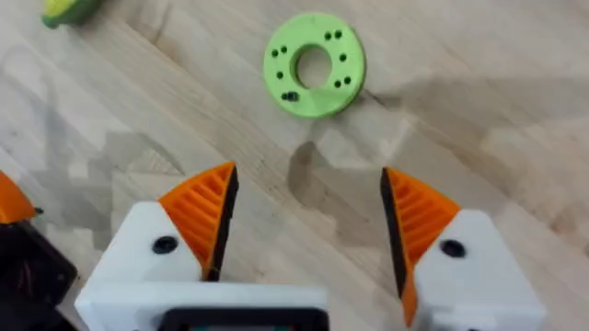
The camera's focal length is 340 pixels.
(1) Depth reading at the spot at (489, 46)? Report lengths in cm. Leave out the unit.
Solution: 27.1
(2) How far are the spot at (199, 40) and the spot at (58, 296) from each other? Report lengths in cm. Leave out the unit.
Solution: 34.9
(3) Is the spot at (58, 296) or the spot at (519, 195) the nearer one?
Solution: spot at (519, 195)
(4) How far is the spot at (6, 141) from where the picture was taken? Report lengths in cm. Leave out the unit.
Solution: 41.7
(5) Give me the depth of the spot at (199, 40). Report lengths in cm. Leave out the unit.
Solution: 33.4
